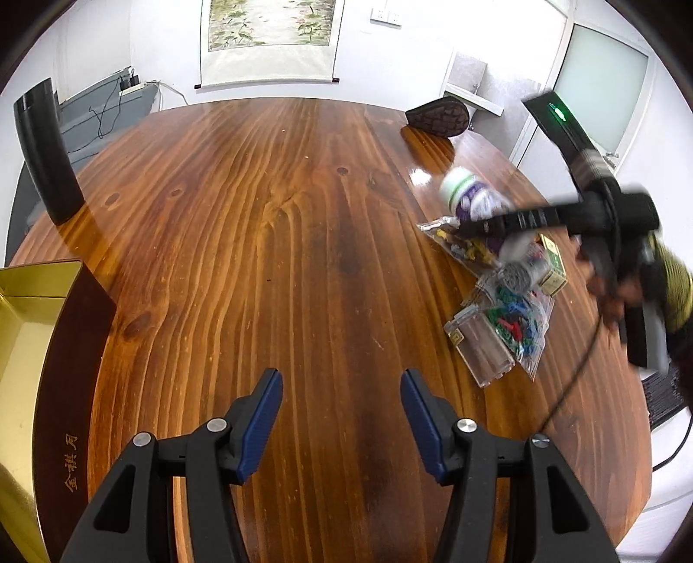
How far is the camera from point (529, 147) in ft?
4.415

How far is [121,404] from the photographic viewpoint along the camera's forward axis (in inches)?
4.80

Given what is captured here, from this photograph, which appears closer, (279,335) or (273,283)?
(279,335)

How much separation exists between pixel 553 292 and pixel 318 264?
26.0cm

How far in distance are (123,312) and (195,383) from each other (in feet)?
0.303

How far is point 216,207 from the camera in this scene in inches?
9.24

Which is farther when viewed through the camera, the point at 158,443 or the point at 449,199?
the point at 449,199

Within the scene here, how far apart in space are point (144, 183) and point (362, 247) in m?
0.299

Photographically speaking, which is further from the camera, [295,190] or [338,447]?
[295,190]

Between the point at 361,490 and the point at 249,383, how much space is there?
9.1 centimetres

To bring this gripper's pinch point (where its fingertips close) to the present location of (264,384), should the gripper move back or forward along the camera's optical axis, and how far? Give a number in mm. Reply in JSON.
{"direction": "back", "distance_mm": 32}

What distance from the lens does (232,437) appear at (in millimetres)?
70

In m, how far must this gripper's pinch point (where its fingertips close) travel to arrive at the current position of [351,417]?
0.037

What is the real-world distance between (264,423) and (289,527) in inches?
3.16

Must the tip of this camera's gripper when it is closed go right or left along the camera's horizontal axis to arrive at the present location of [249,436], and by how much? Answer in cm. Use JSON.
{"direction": "left", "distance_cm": 2.8}

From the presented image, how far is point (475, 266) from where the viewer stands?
229 millimetres

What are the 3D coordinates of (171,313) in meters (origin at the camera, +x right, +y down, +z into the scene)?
(-0.122, 0.007, 0.165)

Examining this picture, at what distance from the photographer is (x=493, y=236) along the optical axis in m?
0.184

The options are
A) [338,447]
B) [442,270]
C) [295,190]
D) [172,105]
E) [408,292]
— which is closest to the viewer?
[338,447]

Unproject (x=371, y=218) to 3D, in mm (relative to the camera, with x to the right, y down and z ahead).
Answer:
(31, -84, 253)

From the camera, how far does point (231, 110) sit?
0.433 m

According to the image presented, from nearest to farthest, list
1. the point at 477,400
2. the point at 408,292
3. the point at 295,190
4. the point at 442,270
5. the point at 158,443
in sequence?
the point at 158,443 < the point at 477,400 < the point at 408,292 < the point at 442,270 < the point at 295,190

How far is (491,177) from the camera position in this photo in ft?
1.300

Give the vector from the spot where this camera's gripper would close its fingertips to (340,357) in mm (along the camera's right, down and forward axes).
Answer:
(0, -1, 38)

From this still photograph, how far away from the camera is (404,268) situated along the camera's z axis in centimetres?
22.0

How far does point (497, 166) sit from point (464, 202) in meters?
0.384

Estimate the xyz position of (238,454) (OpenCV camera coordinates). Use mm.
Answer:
(-30, 44, 66)
